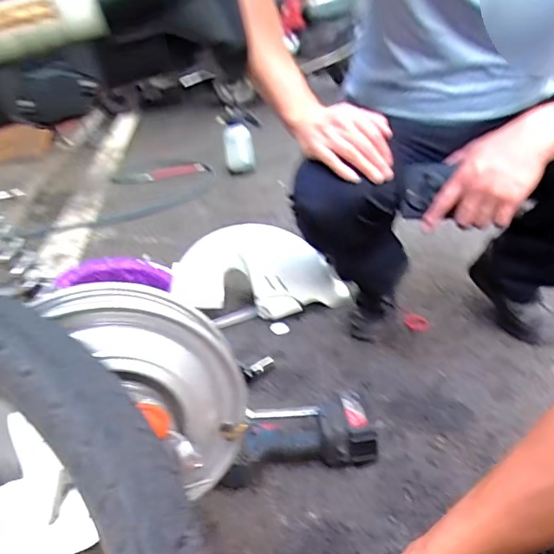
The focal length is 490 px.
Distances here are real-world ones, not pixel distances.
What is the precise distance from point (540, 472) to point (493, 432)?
0.43 meters

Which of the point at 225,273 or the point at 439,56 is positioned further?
the point at 225,273

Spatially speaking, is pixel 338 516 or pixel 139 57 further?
pixel 338 516

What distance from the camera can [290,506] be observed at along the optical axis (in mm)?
691

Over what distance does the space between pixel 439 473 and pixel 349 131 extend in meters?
0.52

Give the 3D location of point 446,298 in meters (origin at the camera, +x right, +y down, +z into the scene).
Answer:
(0.381, 0.053, 1.122)

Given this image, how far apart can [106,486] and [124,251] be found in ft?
5.11

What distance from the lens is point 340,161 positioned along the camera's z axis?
0.69m

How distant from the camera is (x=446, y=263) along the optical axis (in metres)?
1.47

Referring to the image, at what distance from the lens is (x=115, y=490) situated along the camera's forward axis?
27.0cm

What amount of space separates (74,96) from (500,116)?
2.553 feet

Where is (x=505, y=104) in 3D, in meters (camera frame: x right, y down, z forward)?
(0.382, -0.284, 0.870)

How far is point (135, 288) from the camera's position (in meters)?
0.47

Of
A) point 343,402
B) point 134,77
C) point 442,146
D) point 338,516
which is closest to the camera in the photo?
point 134,77

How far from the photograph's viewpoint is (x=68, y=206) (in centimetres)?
198.9

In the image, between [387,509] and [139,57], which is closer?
[139,57]

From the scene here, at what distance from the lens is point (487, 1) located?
725 millimetres

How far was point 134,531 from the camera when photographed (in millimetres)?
270

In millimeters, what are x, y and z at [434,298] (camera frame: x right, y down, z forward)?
(357, 53, 1125)

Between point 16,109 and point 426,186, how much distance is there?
0.55 metres

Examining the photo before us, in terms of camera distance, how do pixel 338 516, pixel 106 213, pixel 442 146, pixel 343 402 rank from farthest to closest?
1. pixel 106 213
2. pixel 442 146
3. pixel 343 402
4. pixel 338 516

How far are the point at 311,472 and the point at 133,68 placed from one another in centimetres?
62.0

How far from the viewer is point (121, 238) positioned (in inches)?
68.73
